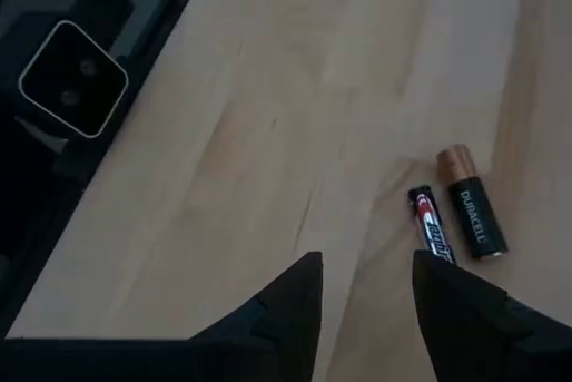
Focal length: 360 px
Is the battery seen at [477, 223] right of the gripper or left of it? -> right
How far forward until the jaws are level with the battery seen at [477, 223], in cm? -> 3.5 cm
